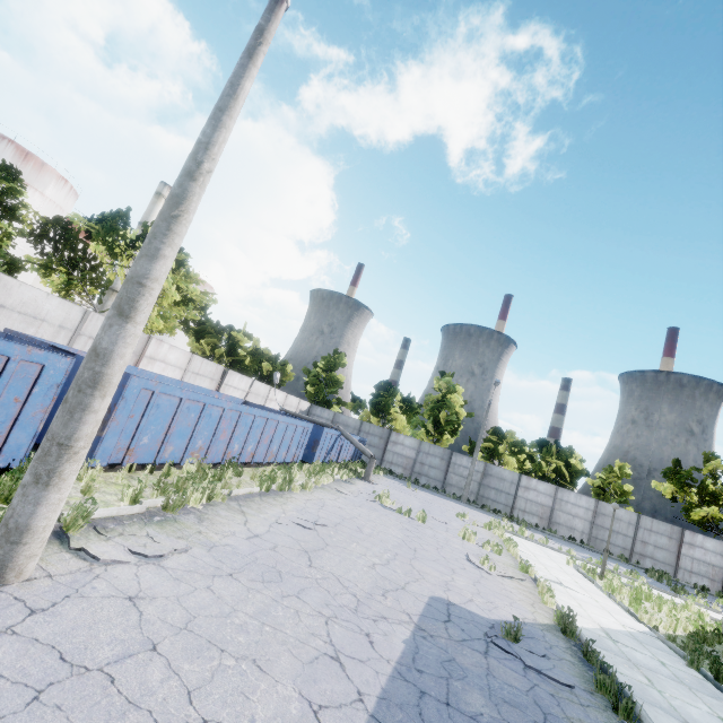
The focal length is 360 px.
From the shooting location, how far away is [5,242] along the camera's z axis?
14.5 m

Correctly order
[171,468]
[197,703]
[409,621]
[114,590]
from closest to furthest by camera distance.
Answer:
[197,703] → [114,590] → [409,621] → [171,468]

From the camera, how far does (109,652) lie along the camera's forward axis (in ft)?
11.5

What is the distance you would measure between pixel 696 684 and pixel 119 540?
12.0 m

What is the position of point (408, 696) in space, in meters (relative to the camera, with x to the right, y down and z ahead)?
(0.56, 4.01, 4.33)

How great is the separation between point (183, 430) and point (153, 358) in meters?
8.69

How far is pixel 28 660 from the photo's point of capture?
10.3 feet

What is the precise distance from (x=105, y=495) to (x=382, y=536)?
24.4 ft

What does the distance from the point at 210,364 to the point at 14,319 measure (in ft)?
32.0

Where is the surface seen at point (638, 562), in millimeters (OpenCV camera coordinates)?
(20726, 14985, 27016)

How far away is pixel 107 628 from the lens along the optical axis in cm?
379

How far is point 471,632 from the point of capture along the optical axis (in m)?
6.63

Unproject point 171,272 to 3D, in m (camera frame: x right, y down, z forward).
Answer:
(-10.10, -4.71, 19.19)

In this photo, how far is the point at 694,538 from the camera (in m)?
26.9

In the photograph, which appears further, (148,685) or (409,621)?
(409,621)

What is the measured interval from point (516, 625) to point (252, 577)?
18.6ft

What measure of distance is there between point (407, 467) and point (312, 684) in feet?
97.7

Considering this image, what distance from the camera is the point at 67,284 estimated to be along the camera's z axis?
16875mm

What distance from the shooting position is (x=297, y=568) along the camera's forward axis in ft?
22.2

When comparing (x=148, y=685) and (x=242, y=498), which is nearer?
(x=148, y=685)

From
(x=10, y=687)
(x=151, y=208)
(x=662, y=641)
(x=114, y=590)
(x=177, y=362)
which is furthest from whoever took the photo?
(x=151, y=208)

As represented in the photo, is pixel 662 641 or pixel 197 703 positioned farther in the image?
pixel 662 641

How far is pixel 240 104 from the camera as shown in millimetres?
5238
